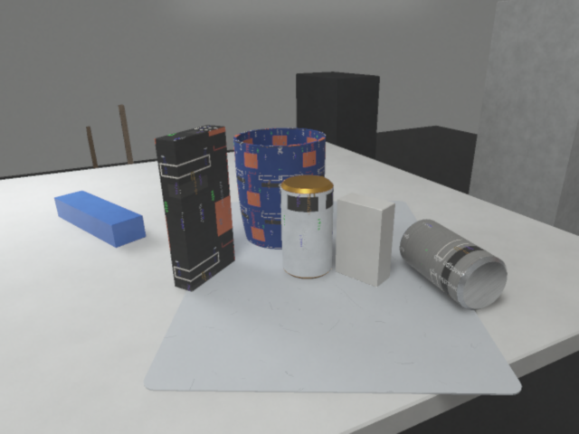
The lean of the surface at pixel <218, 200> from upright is 0°.
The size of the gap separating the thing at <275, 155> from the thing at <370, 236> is 7.2 cm.
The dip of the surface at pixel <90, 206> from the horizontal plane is 0°.
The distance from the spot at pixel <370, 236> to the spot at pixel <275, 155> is 16.6 cm.
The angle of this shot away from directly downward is 68°.
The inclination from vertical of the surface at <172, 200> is 0°.
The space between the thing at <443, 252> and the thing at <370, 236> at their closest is 2.3 cm.
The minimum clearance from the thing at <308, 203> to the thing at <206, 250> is 7.0 cm.
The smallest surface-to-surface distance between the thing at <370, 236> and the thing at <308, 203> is 0.5 cm.
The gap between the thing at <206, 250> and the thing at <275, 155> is 4.5 cm.
